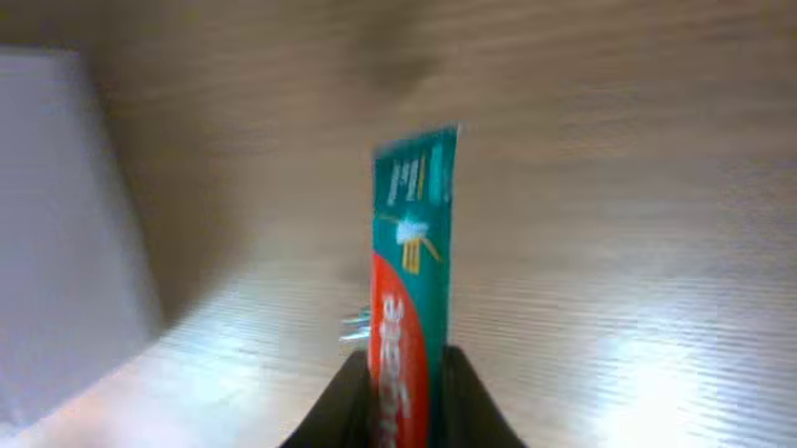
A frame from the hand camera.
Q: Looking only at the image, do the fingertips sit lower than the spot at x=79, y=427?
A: no
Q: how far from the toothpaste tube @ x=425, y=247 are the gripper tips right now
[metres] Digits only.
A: 0.038
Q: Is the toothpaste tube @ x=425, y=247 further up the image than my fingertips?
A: yes
